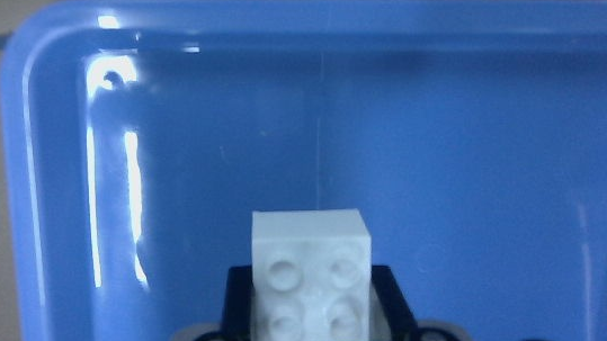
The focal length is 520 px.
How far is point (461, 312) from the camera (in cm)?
27.5
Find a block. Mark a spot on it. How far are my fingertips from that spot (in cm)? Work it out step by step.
Where the fingertips would meet: pixel (308, 298), depth ≈ 16.0 cm
Block: pixel (311, 254), depth ≈ 14.0 cm
Forward = object depth − fingertip depth = 14.0 − 16.0 = -2.0 cm
Right of the fingertips ≈ -0.1 cm
Down from the fingertips ≈ -1.9 cm
Total distance = √(forward² + right² + down²) = √((-2.0)² + (-0.1)² + (-1.9)²) = 2.8 cm
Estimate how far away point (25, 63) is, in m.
0.21
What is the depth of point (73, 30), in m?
0.21
